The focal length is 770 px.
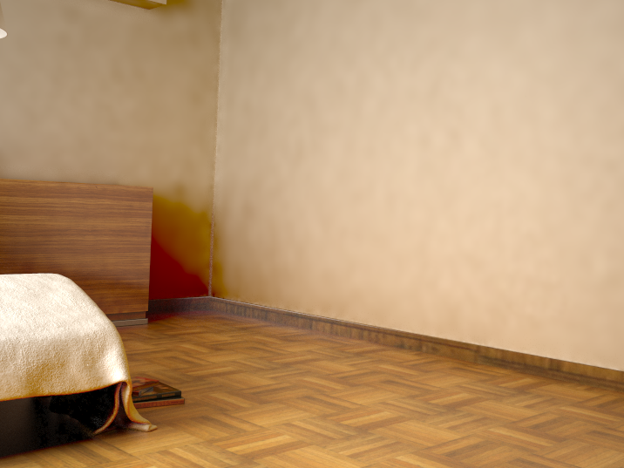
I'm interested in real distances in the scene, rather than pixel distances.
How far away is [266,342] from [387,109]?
1572 mm

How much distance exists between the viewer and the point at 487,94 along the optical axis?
161 inches

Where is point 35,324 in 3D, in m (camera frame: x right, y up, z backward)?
(-0.89, -0.29, -2.54)

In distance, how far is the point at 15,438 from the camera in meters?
2.62

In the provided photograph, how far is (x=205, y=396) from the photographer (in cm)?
325

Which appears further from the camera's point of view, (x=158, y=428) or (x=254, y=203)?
(x=254, y=203)

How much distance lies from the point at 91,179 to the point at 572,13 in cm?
327

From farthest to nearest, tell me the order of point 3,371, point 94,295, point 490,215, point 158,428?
point 94,295, point 490,215, point 158,428, point 3,371

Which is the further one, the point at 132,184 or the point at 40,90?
the point at 132,184

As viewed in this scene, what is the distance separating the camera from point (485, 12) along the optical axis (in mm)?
4106

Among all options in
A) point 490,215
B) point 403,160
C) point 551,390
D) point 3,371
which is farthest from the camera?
point 403,160

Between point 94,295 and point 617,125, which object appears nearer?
point 617,125

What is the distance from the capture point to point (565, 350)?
3757mm

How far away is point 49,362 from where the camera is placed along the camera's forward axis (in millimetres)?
2476

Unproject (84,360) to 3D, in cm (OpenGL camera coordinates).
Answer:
(-73, -41, -255)

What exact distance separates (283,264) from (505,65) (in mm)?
2115

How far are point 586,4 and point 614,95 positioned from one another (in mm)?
486

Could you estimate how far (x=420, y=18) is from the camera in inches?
175

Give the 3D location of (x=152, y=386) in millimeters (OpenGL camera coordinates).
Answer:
(-633, -608, -3146)

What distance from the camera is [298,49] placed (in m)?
5.24

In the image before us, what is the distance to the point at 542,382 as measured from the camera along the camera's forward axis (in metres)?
3.71

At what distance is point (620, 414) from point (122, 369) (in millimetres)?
1991

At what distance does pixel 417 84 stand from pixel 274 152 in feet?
4.41
